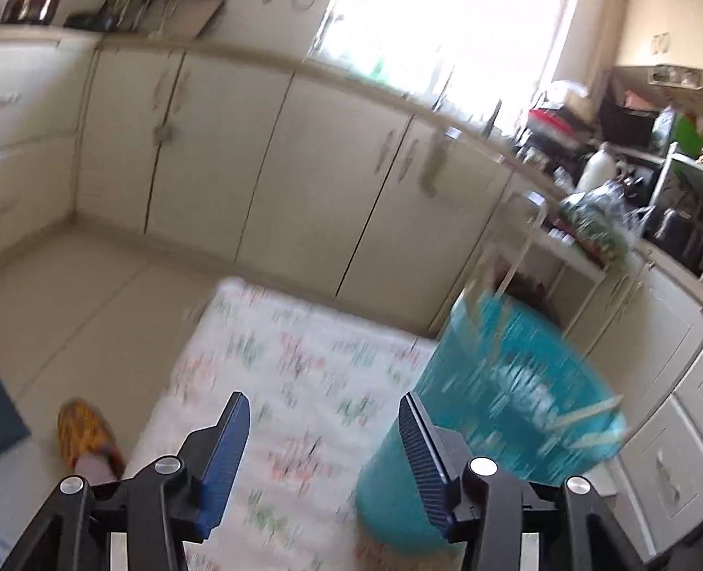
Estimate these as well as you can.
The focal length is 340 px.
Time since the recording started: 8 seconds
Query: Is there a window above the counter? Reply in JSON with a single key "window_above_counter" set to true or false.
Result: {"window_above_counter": true}
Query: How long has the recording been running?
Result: The recording has been running for 8 seconds.
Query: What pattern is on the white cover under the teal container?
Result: A scattered floral print
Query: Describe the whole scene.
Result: This is a slightly blurry, tilted view of a kitchen with pale cabinets and a bright window over the counter. In front, a teal container holding some thin sticks or utensils rests on a surface with a printed cover, and dark gripper jaws reach in from the bottom. Various items are piled on the counter and shelves at the right.
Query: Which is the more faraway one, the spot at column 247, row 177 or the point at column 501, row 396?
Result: Comparing how far the spot at column 247, row 177 and the point at column 501, row 396 are from the camera, the farther is the spot at column 247, row 177.
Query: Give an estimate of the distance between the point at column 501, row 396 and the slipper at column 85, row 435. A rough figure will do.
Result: Between the point at column 501, row 396 and the slipper at column 85, row 435, the distance is 626 mm.
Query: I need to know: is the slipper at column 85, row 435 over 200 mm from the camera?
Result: yes
